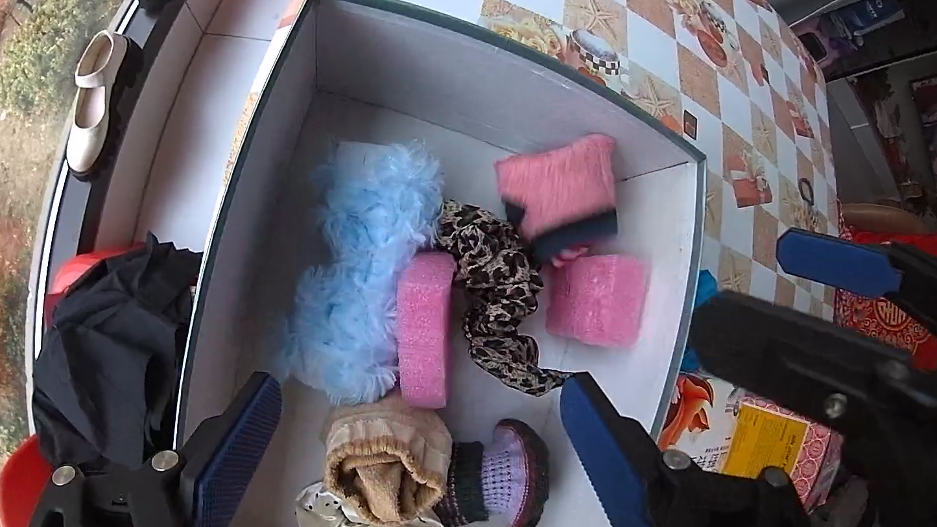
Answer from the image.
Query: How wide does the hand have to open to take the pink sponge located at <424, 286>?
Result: approx. 2.3 cm
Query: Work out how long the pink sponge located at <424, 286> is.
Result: approx. 7.4 cm
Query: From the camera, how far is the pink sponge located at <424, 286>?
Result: approx. 17.1 cm
